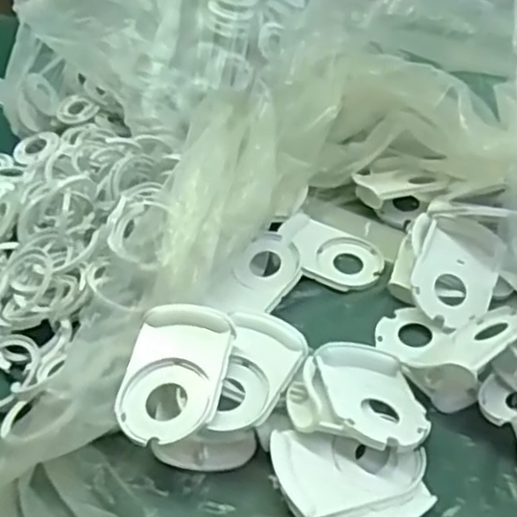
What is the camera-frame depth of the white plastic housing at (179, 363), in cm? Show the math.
Edge pixels: (183, 303), (144, 445)
True span across the line of sight ~ 8.5 cm
Span in the image = sqrt((183 - 144)**2 + (445 - 303)**2) = 147 px
Focal length ~ 680 px
Distance from the camera = focal length * true span / span in the image = 680 * 8.5 / 147 = 39.3 cm
